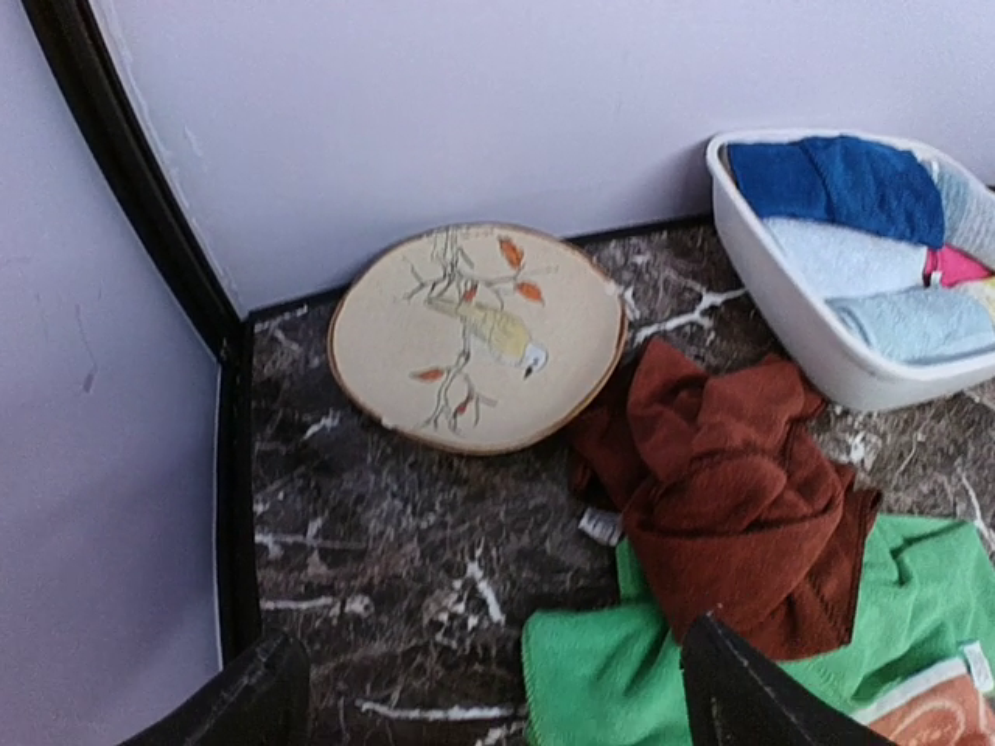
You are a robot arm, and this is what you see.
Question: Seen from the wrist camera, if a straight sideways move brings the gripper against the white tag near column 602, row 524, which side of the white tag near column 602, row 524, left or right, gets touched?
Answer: left

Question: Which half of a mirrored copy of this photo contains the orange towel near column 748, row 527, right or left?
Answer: left

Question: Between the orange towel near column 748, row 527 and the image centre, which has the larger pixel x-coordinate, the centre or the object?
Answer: the object

